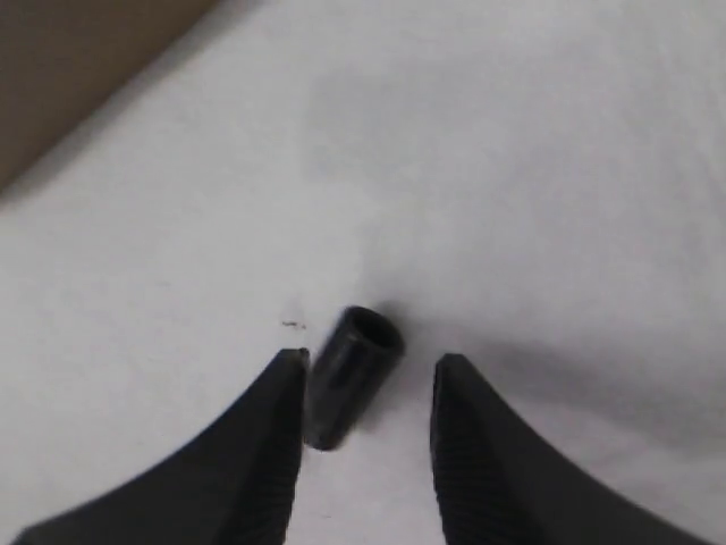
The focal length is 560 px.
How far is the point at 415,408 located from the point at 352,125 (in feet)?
0.245

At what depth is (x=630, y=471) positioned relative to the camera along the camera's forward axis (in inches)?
4.80

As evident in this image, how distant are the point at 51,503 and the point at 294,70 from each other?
0.196 meters

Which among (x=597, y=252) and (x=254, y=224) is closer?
(x=597, y=252)

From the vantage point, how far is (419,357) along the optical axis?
14.2cm

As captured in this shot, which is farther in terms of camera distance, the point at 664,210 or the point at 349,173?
the point at 349,173

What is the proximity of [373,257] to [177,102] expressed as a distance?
78mm

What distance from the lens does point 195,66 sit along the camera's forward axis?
0.163 meters

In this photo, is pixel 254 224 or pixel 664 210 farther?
pixel 254 224

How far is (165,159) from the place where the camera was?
173 millimetres

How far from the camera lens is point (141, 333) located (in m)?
0.187

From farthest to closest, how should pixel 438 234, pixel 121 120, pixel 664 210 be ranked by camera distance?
pixel 121 120, pixel 438 234, pixel 664 210

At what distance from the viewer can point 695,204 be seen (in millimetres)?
111

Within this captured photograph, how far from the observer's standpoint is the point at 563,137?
12.0cm

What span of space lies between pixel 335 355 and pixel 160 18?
0.101 metres

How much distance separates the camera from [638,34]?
4.40 inches

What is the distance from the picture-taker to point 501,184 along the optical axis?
12.7cm

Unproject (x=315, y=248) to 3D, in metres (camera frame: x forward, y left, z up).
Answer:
(0.152, 0.015, 0.000)

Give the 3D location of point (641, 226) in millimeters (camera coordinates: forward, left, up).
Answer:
(116, -56, 4)

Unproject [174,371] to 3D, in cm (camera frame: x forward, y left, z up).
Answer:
(18.2, 6.4, -4.0)

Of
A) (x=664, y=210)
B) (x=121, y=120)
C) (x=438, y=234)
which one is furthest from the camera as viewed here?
(x=121, y=120)

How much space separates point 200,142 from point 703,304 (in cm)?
13.6
